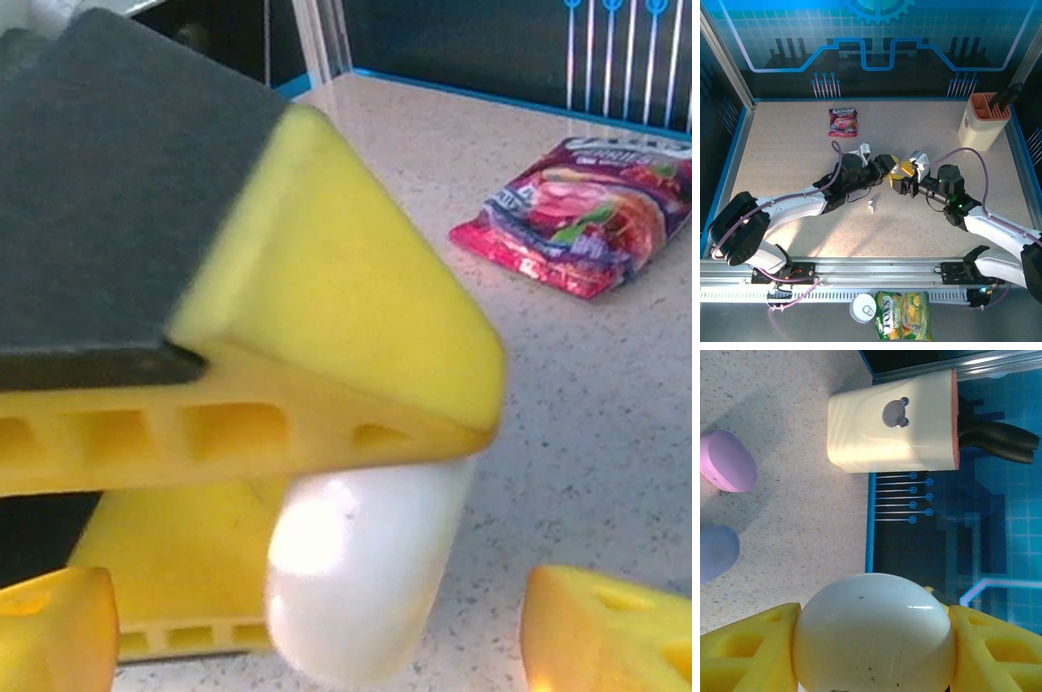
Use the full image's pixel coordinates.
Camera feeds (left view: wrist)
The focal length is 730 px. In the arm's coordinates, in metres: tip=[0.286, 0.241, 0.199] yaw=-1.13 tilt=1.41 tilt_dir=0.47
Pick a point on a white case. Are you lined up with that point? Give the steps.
White case: at (362, 570)
Spot straight below the gripper: (319, 605)
Offset right in the picture ≈ 0.007 m
Offset up in the picture ≈ -0.006 m, after correcting for the viewing angle (in raw pixels, the point is above the landing spot)
Picture right, in the arm's axes = (cos(yaw), sin(yaw)) = (cos(-1.13), sin(-1.13)) = (0.427, -0.904)
Picture up, in the arm's axes = (-sin(yaw), cos(yaw)) = (0.904, 0.427)
Move = offset right × picture right + offset up × picture up = 0.007 × (0.427, -0.904) + (-0.006) × (0.904, 0.427) = (-0.002, -0.009) m
Goal = tip + move = (0.286, 0.241) + (-0.002, -0.009) = (0.284, 0.232) m
Length of the move = √((-0.002)² + (-0.009)²) = 0.009 m
Lined up (within 0.02 m)? 0.009 < 0.02, so yes
